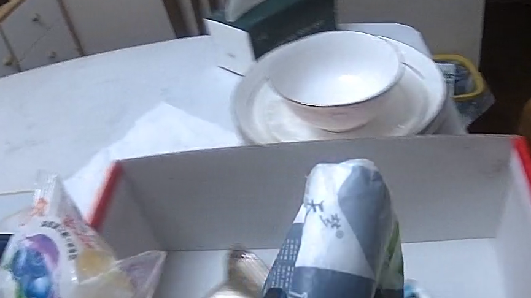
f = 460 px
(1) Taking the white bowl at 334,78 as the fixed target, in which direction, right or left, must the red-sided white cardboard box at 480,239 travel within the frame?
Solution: left
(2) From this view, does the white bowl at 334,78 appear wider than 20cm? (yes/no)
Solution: no
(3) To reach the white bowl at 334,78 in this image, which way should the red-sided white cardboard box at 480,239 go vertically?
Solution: up
